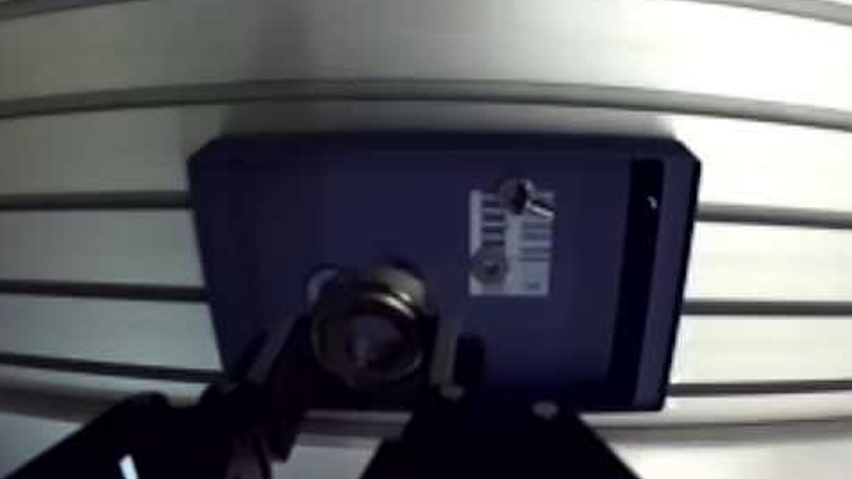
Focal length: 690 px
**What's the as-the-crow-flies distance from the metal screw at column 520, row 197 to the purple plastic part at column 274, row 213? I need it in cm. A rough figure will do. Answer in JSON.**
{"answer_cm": 11}

